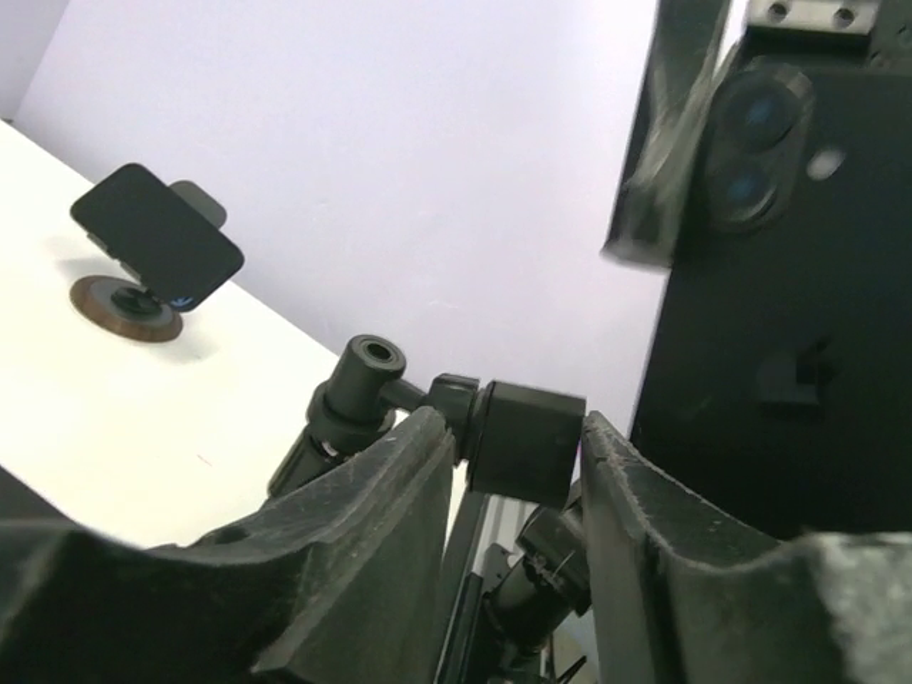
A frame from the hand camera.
Counting pixel columns from the left edge, does the dark phone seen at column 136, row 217 come after the middle column?
no

Which way must the camera pan, left or right, for the dark phone to arrive at the middle of the frame?
left

If the phone stand seen at column 114, row 302 were slid sideways to the nearer side edge of the photo, which edge would it reach, left or right?
left

